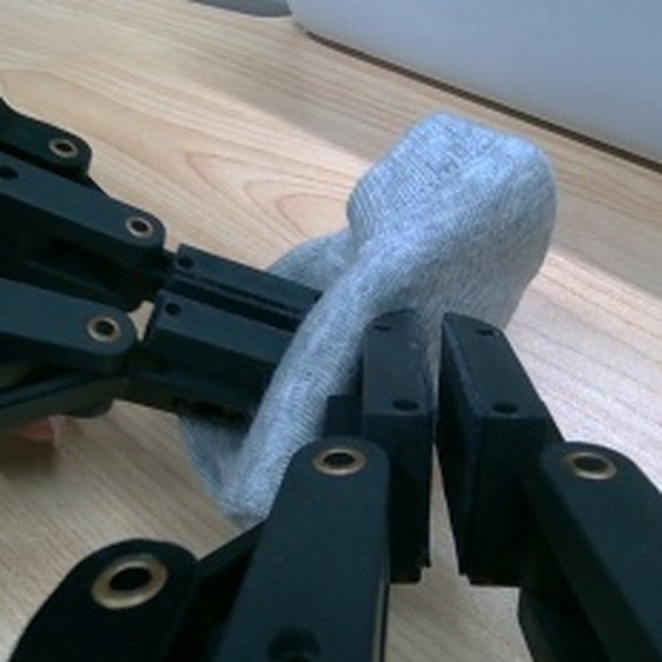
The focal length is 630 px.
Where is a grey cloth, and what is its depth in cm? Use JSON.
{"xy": [439, 250], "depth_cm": 8.9}
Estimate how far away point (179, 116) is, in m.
0.234
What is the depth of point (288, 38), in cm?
25.9
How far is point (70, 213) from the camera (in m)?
0.106
